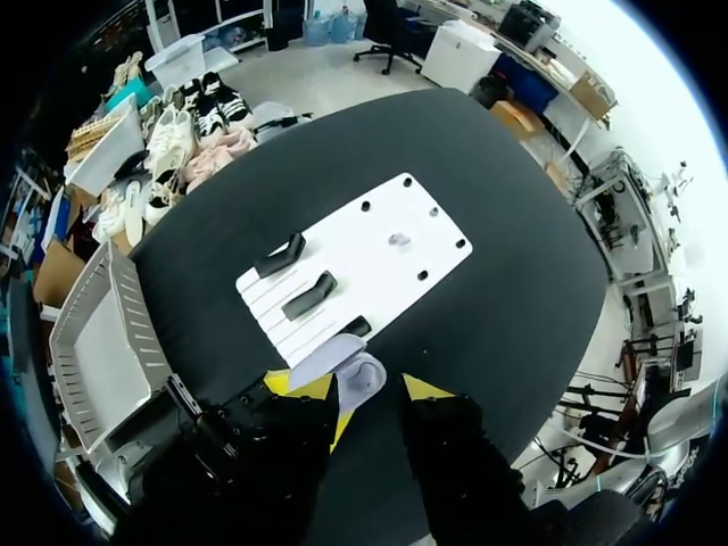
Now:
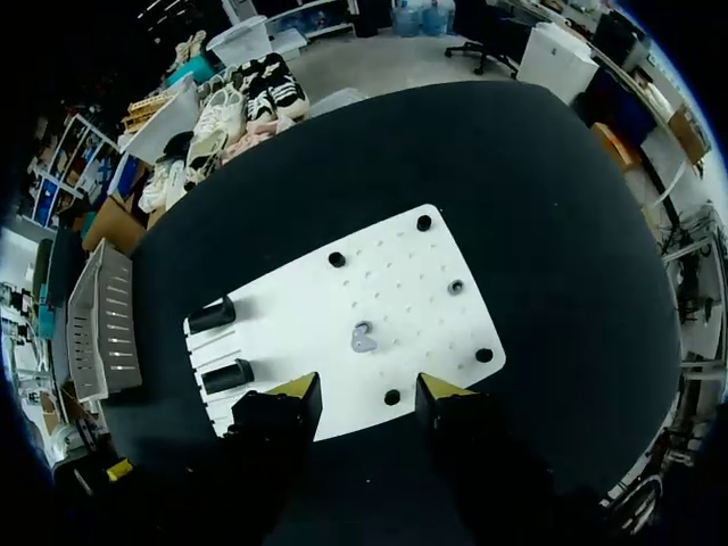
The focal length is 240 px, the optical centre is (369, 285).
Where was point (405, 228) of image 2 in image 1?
[398, 185]
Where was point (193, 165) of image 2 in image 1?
[160, 180]
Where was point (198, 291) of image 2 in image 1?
[244, 255]
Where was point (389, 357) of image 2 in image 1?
[413, 253]
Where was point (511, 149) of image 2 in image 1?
[441, 137]
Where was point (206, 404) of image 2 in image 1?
[277, 344]
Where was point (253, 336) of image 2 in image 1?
[316, 266]
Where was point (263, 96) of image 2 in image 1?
[214, 112]
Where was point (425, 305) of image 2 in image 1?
[422, 222]
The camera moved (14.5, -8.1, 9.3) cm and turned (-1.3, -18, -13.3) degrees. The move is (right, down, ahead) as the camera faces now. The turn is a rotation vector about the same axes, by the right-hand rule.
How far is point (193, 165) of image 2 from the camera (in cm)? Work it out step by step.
Match in image 1: (160, 180)
Lens distortion: too large to triangulate
Depth ~ 46.8 cm
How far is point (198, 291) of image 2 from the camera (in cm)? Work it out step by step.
Match in image 1: (244, 255)
Lens distortion: too large to triangulate
Depth ~ 23.0 cm
